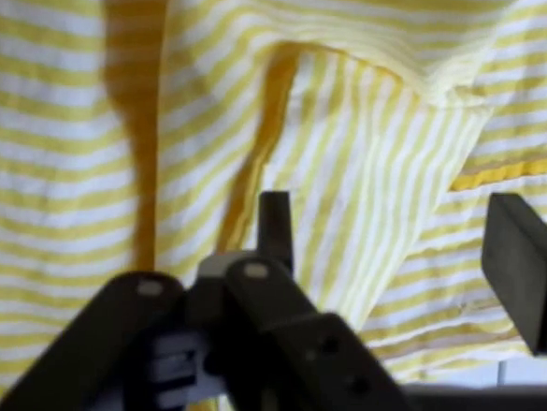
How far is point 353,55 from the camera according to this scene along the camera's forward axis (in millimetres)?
181

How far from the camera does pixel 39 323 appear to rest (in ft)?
0.63

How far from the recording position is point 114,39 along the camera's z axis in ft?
0.59

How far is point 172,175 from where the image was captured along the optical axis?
0.590 ft

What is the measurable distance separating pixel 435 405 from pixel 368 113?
114 mm

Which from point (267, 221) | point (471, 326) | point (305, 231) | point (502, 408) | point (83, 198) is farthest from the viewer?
point (471, 326)

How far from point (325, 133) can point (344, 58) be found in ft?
0.07

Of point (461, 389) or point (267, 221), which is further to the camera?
point (267, 221)

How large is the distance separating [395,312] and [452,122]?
0.07m

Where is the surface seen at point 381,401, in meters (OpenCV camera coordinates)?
(0.013, 0.024, 0.085)

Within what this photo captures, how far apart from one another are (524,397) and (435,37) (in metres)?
0.09

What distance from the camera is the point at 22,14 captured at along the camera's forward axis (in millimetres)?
149

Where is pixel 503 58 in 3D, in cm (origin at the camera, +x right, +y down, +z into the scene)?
(7.9, -5.1, 23.4)

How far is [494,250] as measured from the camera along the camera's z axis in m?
0.16

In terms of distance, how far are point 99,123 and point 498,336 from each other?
0.18m

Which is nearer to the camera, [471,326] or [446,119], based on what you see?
[446,119]

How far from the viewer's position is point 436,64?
16.9cm

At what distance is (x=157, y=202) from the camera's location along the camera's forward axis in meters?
0.18

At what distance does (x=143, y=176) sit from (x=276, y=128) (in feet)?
0.13

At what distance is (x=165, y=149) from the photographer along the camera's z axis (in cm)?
17.8

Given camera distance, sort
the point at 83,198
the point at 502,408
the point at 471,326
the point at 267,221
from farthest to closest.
the point at 471,326 > the point at 83,198 > the point at 267,221 > the point at 502,408

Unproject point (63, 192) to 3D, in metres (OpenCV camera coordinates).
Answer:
(-0.052, -0.003, 0.168)

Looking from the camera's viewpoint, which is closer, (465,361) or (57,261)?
(57,261)
